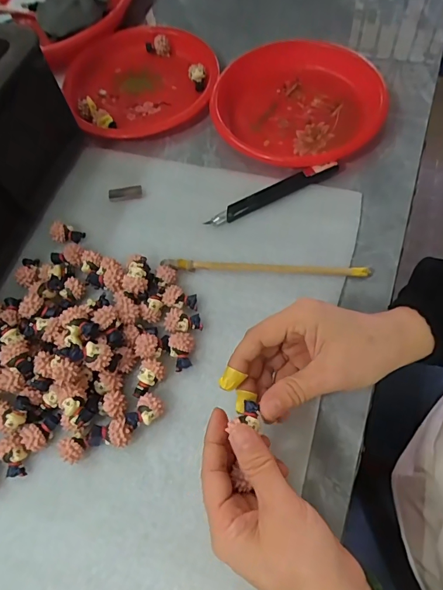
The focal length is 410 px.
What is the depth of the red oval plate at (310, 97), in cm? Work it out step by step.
Opposite edges: (210, 104), (388, 104)
True size ≈ 18.9 cm
Size in the image = 388 - 210 = 178 px
Depth = focal length · true size / size in the image = 410 · 18.9 / 178 = 43.5 cm
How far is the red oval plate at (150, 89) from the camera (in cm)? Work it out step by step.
Opposite edges: (63, 82), (215, 82)
True size ≈ 18.1 cm
Size in the image = 215 - 63 = 152 px
Depth = focal length · true size / size in the image = 410 · 18.1 / 152 = 48.8 cm
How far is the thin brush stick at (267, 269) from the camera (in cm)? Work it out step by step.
Opposite edges: (161, 264), (372, 272)
True size ≈ 18.8 cm
Size in the image = √((372 - 161)² + (272 - 264)²) = 211 px
Depth = focal length · true size / size in the image = 410 · 18.8 / 211 = 36.5 cm
